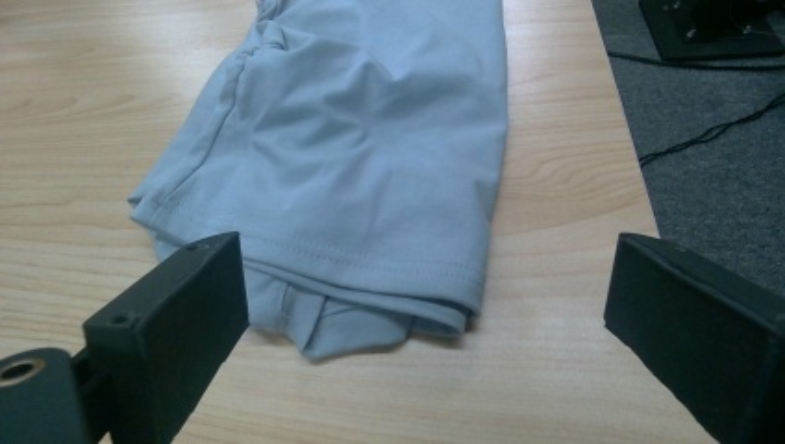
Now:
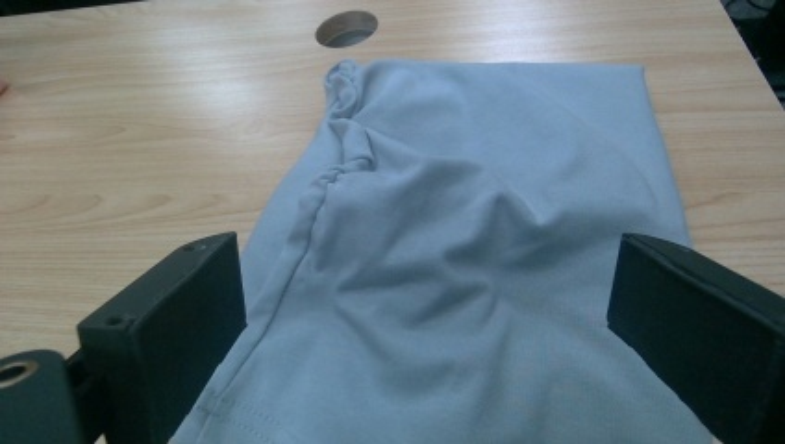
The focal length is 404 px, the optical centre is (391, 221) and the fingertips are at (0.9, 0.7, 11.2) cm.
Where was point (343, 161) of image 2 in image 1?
[261, 46]
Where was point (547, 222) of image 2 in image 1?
[399, 79]
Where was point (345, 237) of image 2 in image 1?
[257, 92]
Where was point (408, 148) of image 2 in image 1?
[307, 34]
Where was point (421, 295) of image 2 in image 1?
[308, 126]
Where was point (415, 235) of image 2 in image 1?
[306, 87]
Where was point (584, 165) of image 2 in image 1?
[435, 47]
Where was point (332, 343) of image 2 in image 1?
[249, 164]
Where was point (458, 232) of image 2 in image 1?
[337, 85]
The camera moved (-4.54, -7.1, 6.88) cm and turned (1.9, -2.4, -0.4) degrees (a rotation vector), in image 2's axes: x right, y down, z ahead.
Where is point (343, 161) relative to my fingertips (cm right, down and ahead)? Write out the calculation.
Match in image 1: (261, 46)
Lens distortion: small
Without the rotation = (261, 46) rotated by (-1.9, 2.4, 0.4) degrees = (282, 63)
Parallax in y = 63 - 161 = -98 px
Pixels from centre = 63 - 221 = -158 px
Depth = (focal length × move down - pixels from centre × move ahead) / parallax = (404 × (-7.1) - (-158) × 6.88) / (-98) = (-2868.4 - (-1087.04)) / (-98) = -1781.36 / (-98) = 18.2 cm
Right of the camera = (x - centre x) × depth / focal length = (343 - 391) × 18.2 / 404 = -2.2 cm
Down from the camera = (y - centre y) × depth / focal length = (161 - 221) × 18.2 / 404 = -2.7 cm
From the fingertips = (right, down, depth) - fingertips = (-2.2, -2.7, 18.2) - (0.9, 0.7, 11.2) = (-3.1, -3.4, 7.0) cm
Between the fingers? no
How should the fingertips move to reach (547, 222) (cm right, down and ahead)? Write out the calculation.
Match in image 1: (399, 79)
Lens distortion: small
Without the rotation = (399, 79) rotated by (-1.9, 2.4, 0.4) degrees = (417, 94)
Parallax in x = 417 - 547 = -130 px
Pixels from centre = 417 - 391 = 26 px
Depth = (focal length × move right - pixels from centre × move ahead) / parallax = (404 × (-4.54) - 26 × 6.88) / (-130) = (-1834.16 - 178.88) / (-130) = -2013.04 / (-130) = 15.5 cm
Right of the camera = (x - centre x) × depth / focal length = (547 - 391) × 15.5 / 404 = 6.0 cm
Down from the camera = (y - centre y) × depth / focal length = (222 - 221) × 15.5 / 404 = 0.0 cm
From the fingertips = (right, down, depth) - fingertips = (6.0, 0.0, 15.5) - (0.9, 0.7, 11.2) = (5.1, -0.7, 4.3) cm
Between the fingers? no
